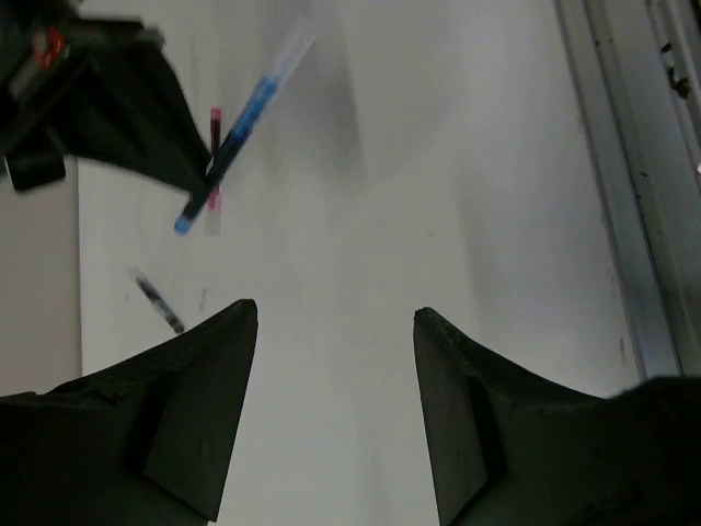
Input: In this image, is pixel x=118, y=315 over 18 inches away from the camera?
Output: yes
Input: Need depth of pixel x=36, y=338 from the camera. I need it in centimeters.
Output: 60.5 centimeters from the camera.
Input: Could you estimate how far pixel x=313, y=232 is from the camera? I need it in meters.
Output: Looks like 0.378 meters.
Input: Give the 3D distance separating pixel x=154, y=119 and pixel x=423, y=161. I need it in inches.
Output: My estimate is 7.3 inches.
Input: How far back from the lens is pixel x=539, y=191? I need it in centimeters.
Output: 27.0 centimeters or so.
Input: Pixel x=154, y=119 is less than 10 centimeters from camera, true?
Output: no
